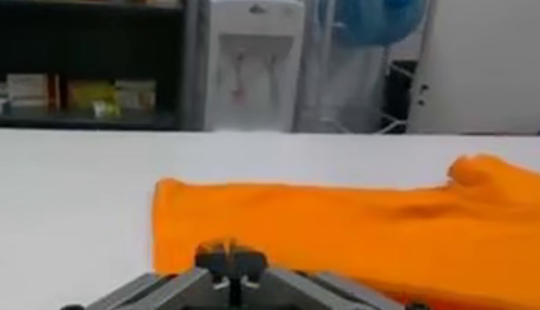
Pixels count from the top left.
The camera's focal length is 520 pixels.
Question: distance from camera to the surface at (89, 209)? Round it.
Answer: Roughly 45 centimetres

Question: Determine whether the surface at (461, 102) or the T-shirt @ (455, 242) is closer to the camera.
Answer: The T-shirt @ (455, 242)

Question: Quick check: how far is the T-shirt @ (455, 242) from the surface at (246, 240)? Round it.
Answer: Roughly 18 centimetres

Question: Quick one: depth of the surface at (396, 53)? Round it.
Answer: Roughly 212 centimetres

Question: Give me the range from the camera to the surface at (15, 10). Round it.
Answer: Roughly 173 centimetres

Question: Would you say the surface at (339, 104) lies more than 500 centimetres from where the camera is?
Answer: No

